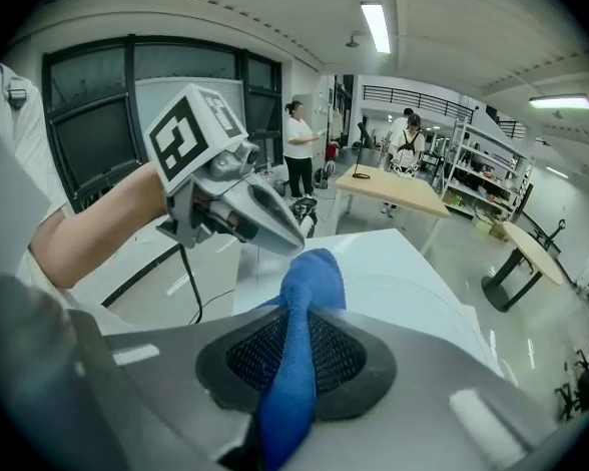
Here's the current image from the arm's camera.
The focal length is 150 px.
Query: How far is the cloth at (311, 280) located from the spot at (291, 108)?
Result: Around 2.41 m.
Query: How far is the spot at (307, 168) to the spot at (234, 184)?
Result: I'd say 2.45 m.
Query: Where along the depth axis is the cloth at (311, 280), counting from the camera?
Result: 0.11 m or so.
